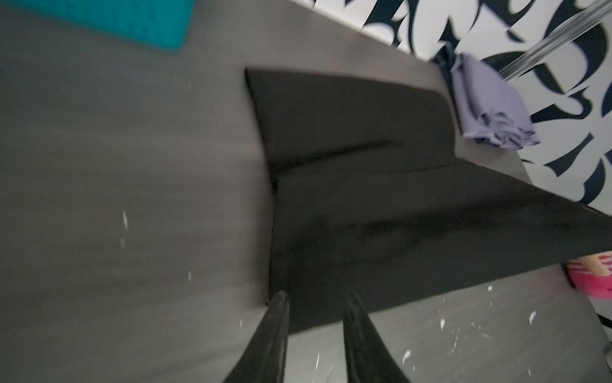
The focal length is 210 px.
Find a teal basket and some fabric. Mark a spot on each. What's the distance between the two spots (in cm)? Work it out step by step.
Teal basket: pixel (151, 21), depth: about 20.1 cm
Fabric: pixel (494, 116), depth: about 47.4 cm
Offset in the image plane: about 55.3 cm
Depth offset = 47.4 - 20.1 = 27.3 cm
Straight-line distance = sqrt(offset in the image plane^2 + depth offset^2) = sqrt(55.3^2 + 27.3^2) = 61.7 cm
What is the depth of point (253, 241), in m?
0.216
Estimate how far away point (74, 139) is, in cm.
18.2
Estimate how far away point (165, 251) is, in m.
0.183
